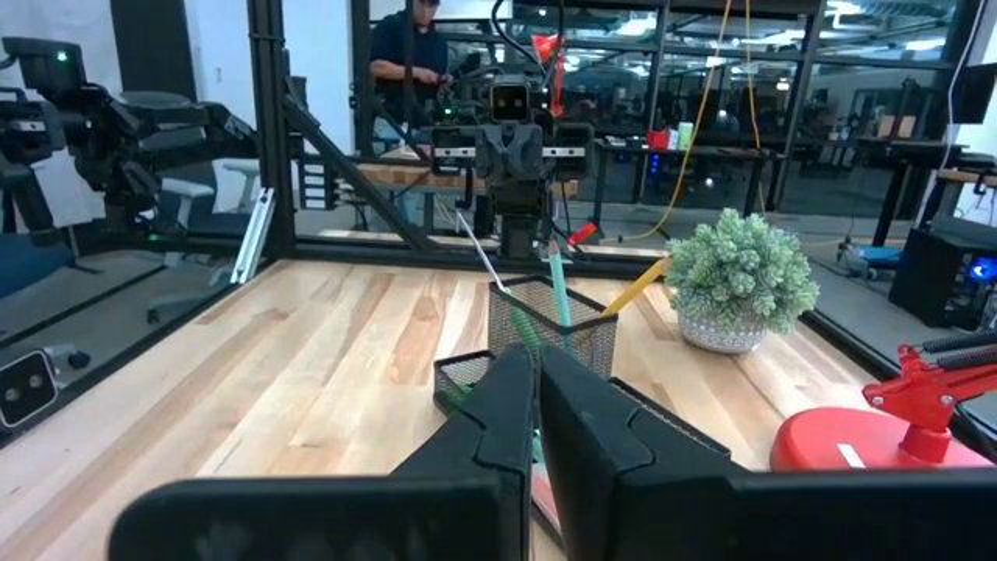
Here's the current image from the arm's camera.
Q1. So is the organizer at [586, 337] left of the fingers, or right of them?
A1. right

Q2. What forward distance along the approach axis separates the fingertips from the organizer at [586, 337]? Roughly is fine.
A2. 23 cm

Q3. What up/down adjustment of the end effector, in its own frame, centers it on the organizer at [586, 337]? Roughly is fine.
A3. down: 11 cm

